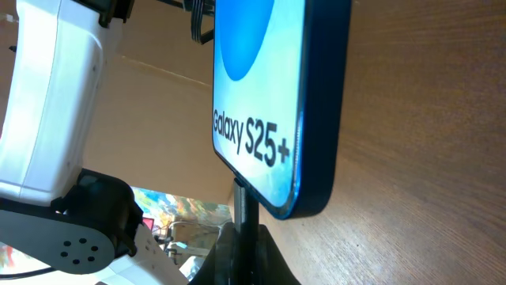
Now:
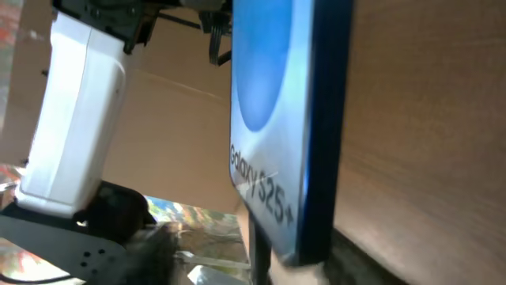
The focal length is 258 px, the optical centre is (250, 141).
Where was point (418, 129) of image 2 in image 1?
[414, 113]
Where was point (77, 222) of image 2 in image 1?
[57, 211]
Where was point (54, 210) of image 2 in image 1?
[30, 197]
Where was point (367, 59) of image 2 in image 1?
[361, 43]
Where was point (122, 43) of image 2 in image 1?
[97, 14]
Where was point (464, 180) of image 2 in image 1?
[461, 164]
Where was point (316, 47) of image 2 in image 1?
moved
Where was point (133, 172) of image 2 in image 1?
[122, 162]
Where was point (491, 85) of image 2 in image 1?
[491, 64]
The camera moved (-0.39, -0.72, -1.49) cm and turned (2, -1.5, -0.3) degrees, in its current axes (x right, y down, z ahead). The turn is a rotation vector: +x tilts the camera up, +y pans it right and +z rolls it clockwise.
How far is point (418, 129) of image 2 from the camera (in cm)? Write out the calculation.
In image 1: (414, 113)
Lens distortion: small
With the camera's turn undone = (414, 113) rotated by (-2, 1.5, 0.3) degrees = (423, 123)
Parallax in y = 123 - 129 = -6 px, too small to triangulate
Depth by eye: about 31.3 cm
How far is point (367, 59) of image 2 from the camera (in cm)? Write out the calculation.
In image 1: (361, 43)
Lens distortion: small
With the camera's turn undone = (361, 43) rotated by (-2, 1.5, 0.3) degrees = (368, 53)
Parallax in y = 53 - 59 = -6 px, too small to triangulate
Depth by eye: about 44.8 cm
